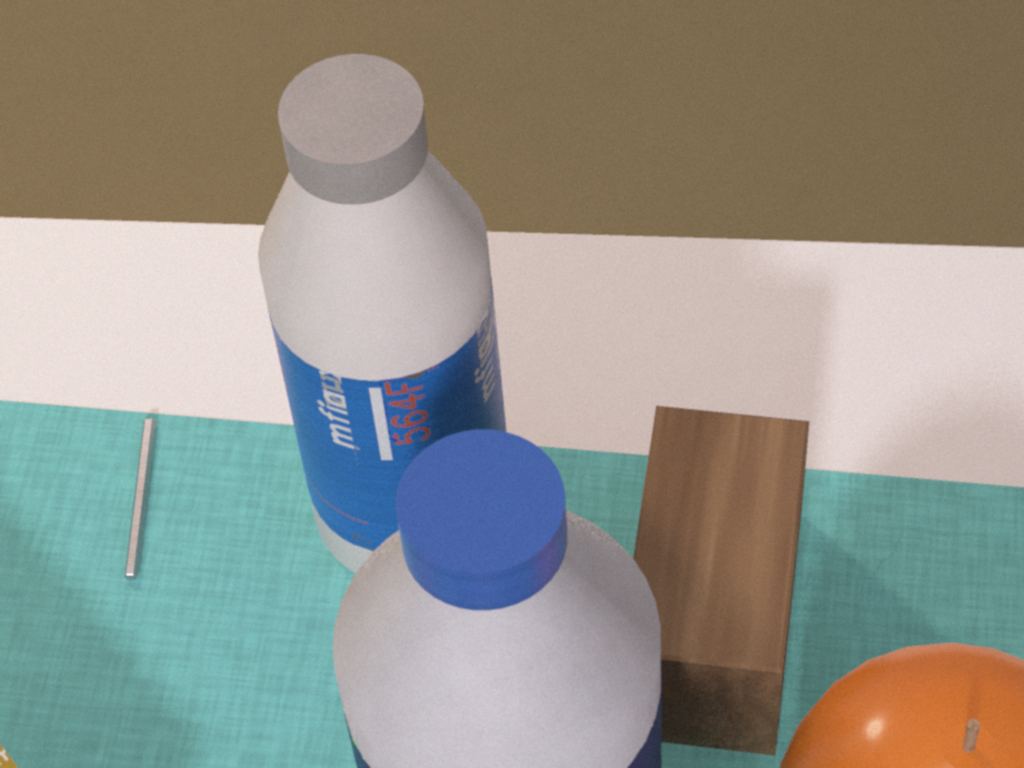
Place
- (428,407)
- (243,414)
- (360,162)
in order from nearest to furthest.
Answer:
1. (360,162)
2. (428,407)
3. (243,414)

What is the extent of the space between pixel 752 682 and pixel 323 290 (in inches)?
5.20

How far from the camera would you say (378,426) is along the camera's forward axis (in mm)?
549

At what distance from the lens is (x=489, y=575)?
0.42 m

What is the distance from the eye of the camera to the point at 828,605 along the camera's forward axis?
1.965 ft

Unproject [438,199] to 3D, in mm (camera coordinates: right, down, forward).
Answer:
(-16, -39, 516)

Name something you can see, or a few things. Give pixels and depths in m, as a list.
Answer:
- bottle (374, 295): 0.516 m

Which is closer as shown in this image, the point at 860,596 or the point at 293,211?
the point at 293,211

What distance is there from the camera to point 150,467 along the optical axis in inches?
24.84

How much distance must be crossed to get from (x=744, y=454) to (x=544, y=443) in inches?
2.89

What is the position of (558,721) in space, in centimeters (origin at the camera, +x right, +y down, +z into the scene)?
(0.9, 6.2, 44.7)

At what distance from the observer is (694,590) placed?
1.818ft

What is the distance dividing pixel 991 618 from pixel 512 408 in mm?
135

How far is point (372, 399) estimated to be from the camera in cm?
54.0

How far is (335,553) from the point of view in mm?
612

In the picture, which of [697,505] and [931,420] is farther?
[931,420]

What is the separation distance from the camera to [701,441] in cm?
57.7

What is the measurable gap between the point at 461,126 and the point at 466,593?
4.030 feet
